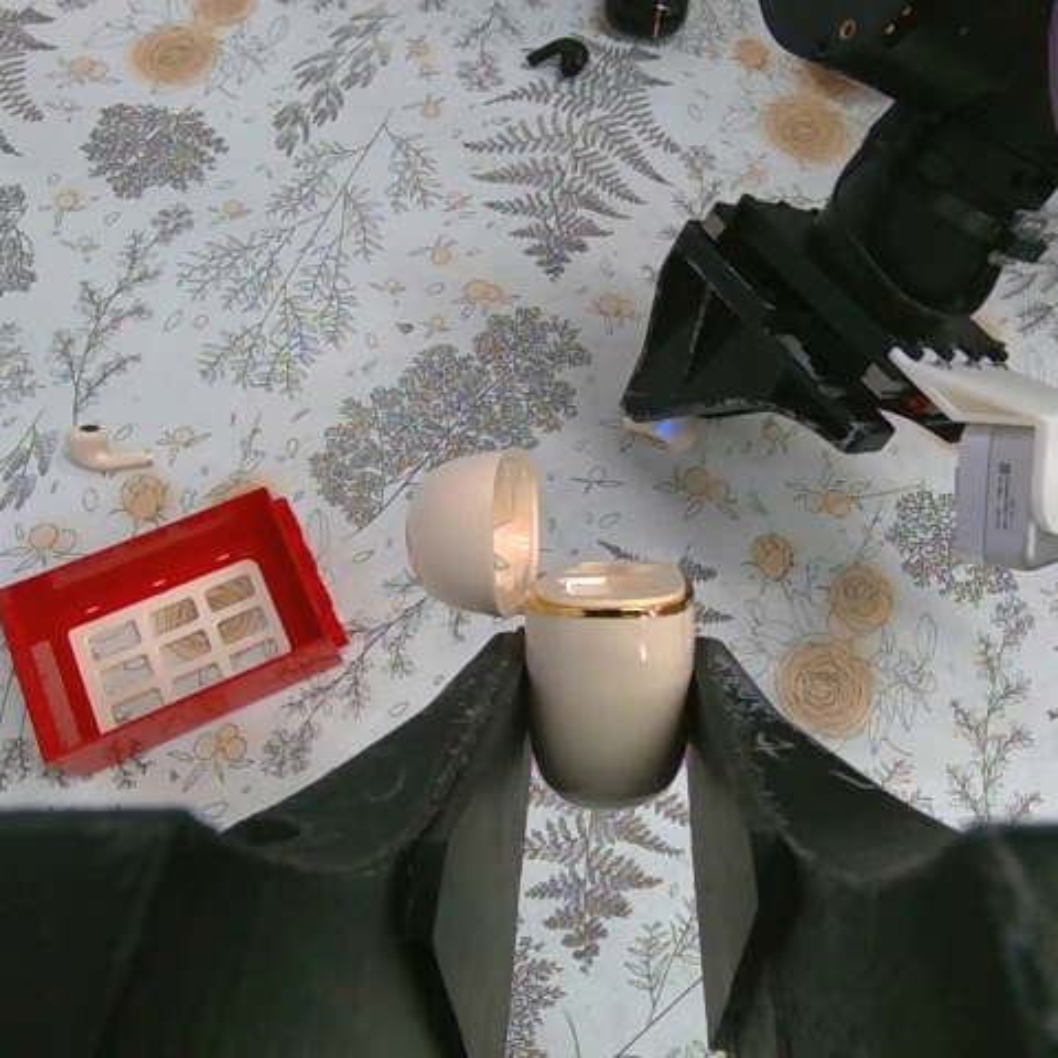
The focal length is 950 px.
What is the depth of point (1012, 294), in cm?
45.7
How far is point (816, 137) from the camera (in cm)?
48.2
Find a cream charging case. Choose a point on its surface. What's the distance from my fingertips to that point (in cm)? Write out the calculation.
Where the fingertips would meet: pixel (607, 658), depth ≈ 14.9 cm
Cream charging case: pixel (607, 611), depth ≈ 11.7 cm
Ahead = object depth − fingertip depth = 11.7 − 14.9 = -3.2 cm
Right of the fingertips ≈ 0.0 cm
Down from the fingertips ≈ -1.0 cm
Straight-line distance = √(ahead² + right² + down²) = √((-3.2)² + 0.0² + (-1.0)²) = 3.4 cm
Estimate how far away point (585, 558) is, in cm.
38.1
